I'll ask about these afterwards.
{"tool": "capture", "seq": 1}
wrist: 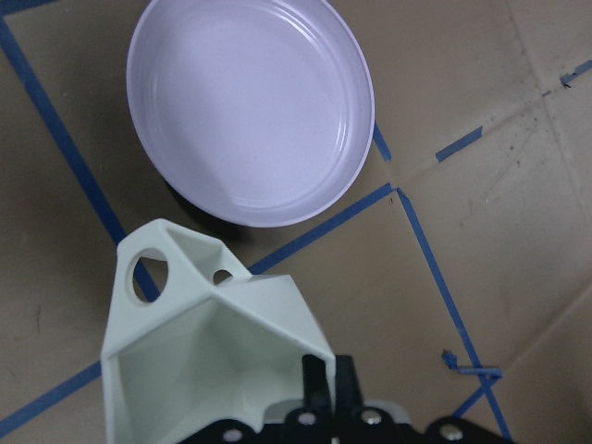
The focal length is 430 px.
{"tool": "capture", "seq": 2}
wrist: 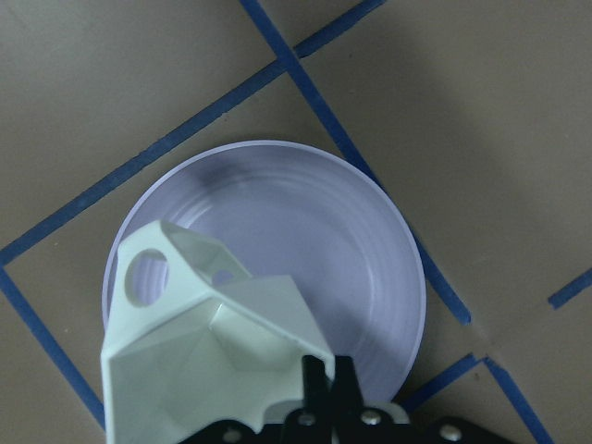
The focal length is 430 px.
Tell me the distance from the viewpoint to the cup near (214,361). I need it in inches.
~7.7 inches

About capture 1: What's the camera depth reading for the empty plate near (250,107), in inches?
~13.5 inches

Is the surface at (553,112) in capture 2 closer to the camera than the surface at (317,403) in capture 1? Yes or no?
no

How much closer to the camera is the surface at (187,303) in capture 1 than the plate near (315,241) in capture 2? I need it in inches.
4.6 inches

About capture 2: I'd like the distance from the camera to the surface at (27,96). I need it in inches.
~11.0 inches

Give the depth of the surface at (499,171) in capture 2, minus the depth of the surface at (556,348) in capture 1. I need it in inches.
-8.3 inches

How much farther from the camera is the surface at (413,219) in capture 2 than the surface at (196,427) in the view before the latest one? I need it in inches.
4.9 inches

